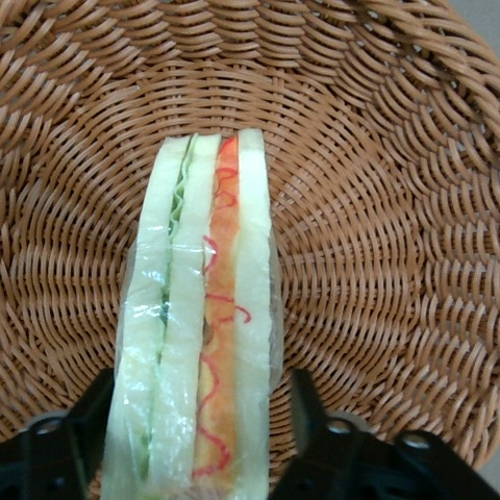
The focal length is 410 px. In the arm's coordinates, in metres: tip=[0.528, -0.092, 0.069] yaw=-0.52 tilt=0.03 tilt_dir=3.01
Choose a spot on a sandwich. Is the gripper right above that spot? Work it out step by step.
Sandwich: pixel (199, 334)
Spot straight below the gripper: (208, 384)
Gap right in the image ~ 0.000 m
Gap up in the image ~ 0.031 m
Image right, in the arm's axes = (cos(yaw), sin(yaw)) = (cos(-0.52), sin(-0.52)) = (0.868, -0.497)
Image up, in the arm's axes = (-sin(yaw), cos(yaw)) = (0.497, 0.868)
Move = gap right * image right + gap up * image up = 0.000 * (0.868, -0.497) + 0.031 * (0.497, 0.868) = (0.015, 0.027) m
Target = tip + move = (0.528, -0.092) + (0.015, 0.027) = (0.543, -0.065) m
Length of the move = sqrt(0.015**2 + 0.027**2) = 0.031 m
Lined up (within 0.02 m)? 0.031 >= 0.02, so no
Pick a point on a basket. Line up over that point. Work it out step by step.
Basket: pixel (402, 207)
Spot straight below the gripper: (208, 384)
Gap right in the image ~ 0.096 m
Gap up in the image ~ 0.066 m
Image right, in the arm's axes = (cos(yaw), sin(yaw)) = (cos(-0.52), sin(-0.52)) = (0.868, -0.497)
Image up, in the arm's axes = (-sin(yaw), cos(yaw)) = (0.497, 0.868)
Move = gap right * image right + gap up * image up = 0.096 * (0.868, -0.497) + 0.066 * (0.497, 0.868) = (0.116, 0.010) m
Target = tip + move = (0.528, -0.092) + (0.116, 0.010) = (0.644, -0.082) m
Length of the move = sqrt(0.116**2 + 0.010**2) = 0.116 m
Lined up to begin with (within 0.02 m)? 0.116 >= 0.02, so no
